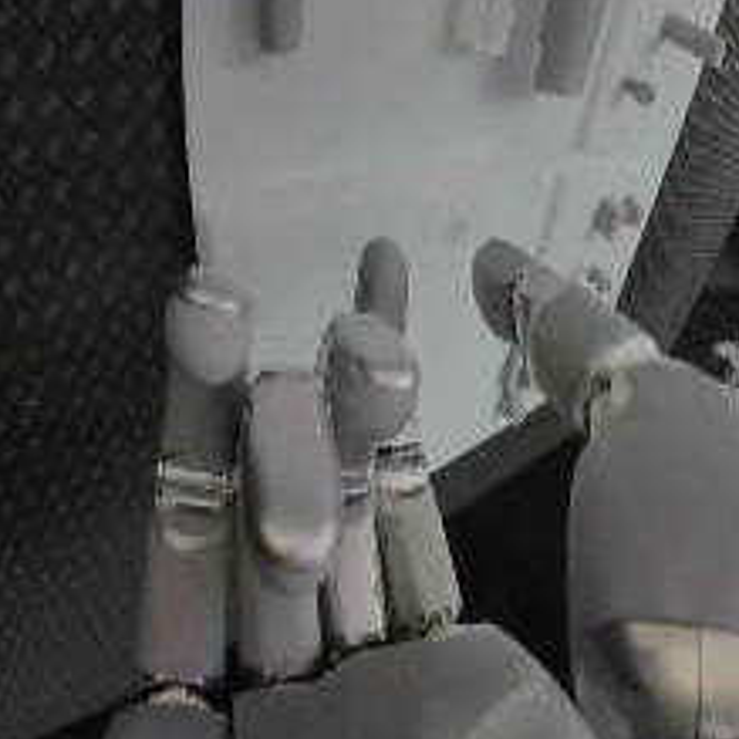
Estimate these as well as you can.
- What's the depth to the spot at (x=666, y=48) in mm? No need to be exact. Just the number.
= 236
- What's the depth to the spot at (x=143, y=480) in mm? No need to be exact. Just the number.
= 215
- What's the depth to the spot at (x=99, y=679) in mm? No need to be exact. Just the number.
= 274
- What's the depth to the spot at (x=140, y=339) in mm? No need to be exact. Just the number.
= 178
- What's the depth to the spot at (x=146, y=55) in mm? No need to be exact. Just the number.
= 127
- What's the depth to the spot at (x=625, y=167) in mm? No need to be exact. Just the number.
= 289
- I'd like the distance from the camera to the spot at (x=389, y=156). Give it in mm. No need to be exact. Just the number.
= 190
